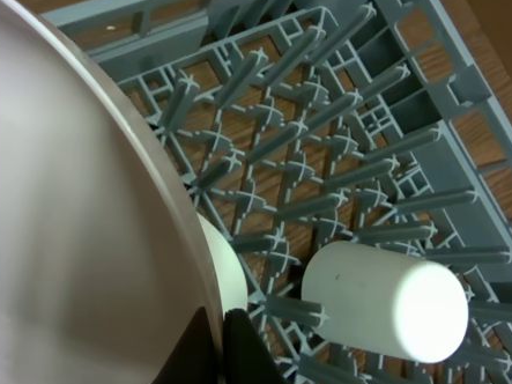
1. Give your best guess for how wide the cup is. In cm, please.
6.3 centimeters
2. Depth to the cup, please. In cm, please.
21.2 centimeters
